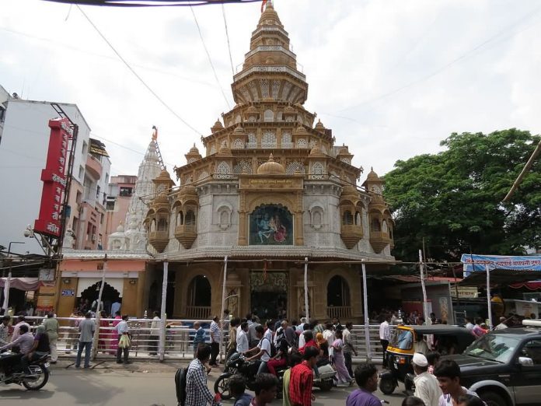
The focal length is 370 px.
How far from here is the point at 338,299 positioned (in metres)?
21.7

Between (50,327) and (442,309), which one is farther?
(442,309)

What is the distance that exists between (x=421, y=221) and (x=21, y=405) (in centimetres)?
2715

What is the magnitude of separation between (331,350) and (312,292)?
1019cm

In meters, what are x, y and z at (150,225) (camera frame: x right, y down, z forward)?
(-7.70, 1.47, 23.59)

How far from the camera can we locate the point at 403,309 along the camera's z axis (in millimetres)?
25141

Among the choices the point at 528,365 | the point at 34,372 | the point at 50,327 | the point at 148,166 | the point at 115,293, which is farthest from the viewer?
the point at 148,166

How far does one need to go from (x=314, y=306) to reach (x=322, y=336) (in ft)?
31.7

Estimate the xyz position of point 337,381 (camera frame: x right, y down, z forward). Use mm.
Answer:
(1775, 4709, 9719)

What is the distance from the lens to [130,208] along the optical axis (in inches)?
1486

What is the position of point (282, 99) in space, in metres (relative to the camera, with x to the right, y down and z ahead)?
(0.92, -7.94, 28.16)

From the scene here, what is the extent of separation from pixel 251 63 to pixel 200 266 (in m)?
17.6

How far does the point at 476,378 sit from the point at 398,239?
967 inches

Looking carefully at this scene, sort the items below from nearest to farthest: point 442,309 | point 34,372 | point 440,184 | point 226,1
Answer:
point 226,1, point 34,372, point 442,309, point 440,184

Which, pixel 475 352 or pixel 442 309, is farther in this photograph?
pixel 442 309

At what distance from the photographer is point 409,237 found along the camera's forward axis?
29.8 meters

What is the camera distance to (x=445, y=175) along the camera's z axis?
29.3 metres

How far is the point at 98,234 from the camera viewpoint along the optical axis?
41.5m

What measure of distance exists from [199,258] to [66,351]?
825 cm

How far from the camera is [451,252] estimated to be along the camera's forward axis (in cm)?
3031

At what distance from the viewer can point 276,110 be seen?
26.9m

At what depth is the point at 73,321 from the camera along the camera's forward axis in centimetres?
1622

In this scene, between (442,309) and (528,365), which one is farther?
(442,309)
